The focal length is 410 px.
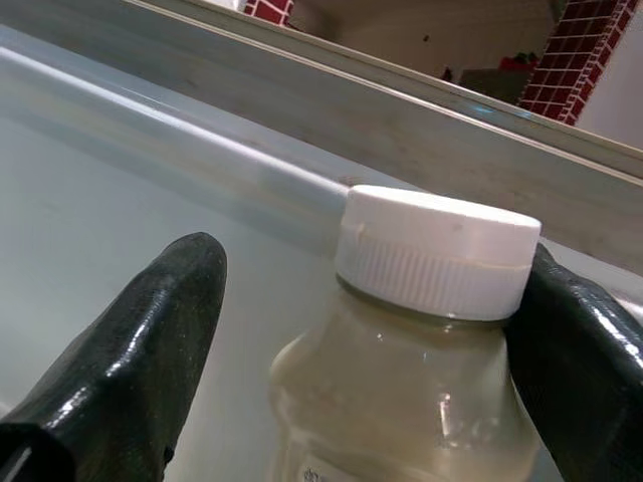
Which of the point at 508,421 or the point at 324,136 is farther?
the point at 324,136

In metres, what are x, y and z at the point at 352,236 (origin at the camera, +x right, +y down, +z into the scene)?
(0.006, 0.000, 0.080)

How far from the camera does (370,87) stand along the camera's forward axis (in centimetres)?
12.8

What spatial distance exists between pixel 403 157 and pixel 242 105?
5.9cm

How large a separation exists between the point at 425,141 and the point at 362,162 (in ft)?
0.070

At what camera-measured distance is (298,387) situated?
0.262 ft

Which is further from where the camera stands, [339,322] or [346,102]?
[346,102]

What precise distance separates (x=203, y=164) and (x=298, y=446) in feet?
0.323

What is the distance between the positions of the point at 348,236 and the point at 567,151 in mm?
80

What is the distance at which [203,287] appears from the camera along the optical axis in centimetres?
8.0

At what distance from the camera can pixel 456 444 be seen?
0.075 meters

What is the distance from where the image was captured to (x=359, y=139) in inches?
5.26

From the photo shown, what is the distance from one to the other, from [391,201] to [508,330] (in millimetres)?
38

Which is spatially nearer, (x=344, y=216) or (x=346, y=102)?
(x=344, y=216)

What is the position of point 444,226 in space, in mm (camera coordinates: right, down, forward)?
(21, -1, 70)

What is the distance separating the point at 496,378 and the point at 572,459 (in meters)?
0.017

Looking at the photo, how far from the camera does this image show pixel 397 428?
0.074 m

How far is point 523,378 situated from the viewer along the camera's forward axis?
3.16 inches

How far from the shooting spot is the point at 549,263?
0.081 m

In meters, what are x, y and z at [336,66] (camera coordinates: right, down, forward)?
(0.004, -0.055, 0.135)

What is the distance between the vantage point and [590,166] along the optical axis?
4.56 inches
